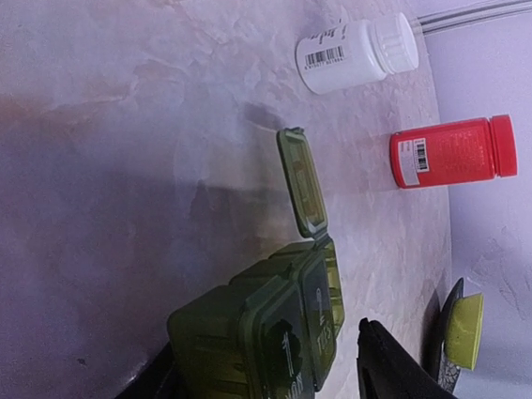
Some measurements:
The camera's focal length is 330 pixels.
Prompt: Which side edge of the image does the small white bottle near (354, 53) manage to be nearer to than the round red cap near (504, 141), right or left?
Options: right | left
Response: left

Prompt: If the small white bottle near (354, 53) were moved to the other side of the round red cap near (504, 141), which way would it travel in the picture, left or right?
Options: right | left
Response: right

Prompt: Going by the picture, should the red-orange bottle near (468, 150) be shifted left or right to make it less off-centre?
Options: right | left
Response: left

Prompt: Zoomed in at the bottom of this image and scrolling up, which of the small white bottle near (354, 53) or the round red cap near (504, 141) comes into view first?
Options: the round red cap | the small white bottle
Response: the round red cap

